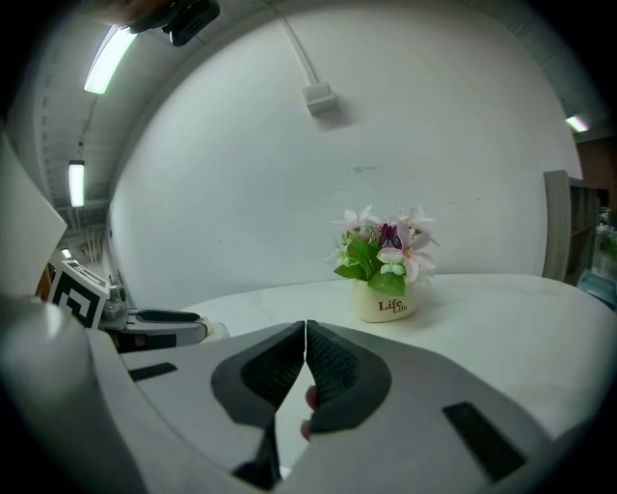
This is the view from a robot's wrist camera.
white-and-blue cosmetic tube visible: NO
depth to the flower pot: 0.21 metres
